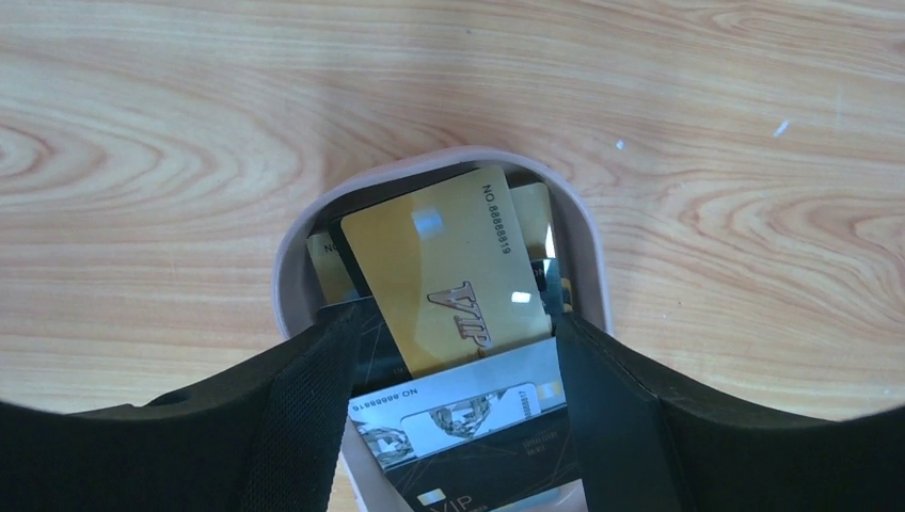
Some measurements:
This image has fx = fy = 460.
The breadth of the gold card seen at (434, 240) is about 0.05 m.
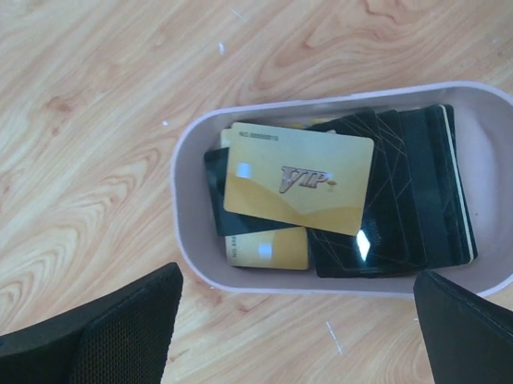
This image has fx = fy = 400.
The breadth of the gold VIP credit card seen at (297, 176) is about 0.05 m.
